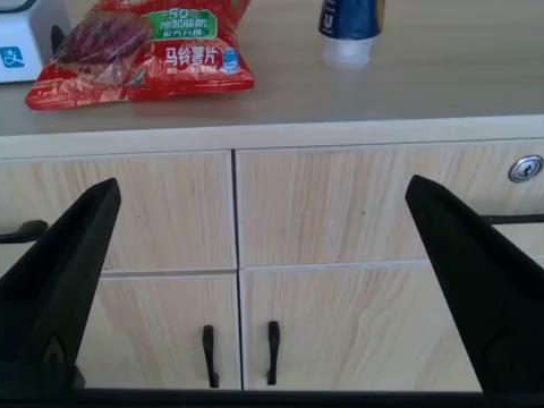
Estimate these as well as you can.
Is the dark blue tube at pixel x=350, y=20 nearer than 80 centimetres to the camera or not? Yes.
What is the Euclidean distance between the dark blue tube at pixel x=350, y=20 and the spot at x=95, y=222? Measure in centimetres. 30.2
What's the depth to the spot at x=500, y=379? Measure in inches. 3.3
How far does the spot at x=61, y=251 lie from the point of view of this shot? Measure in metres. 0.082
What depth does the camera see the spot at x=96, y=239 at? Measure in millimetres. 97
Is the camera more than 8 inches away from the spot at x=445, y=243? No.
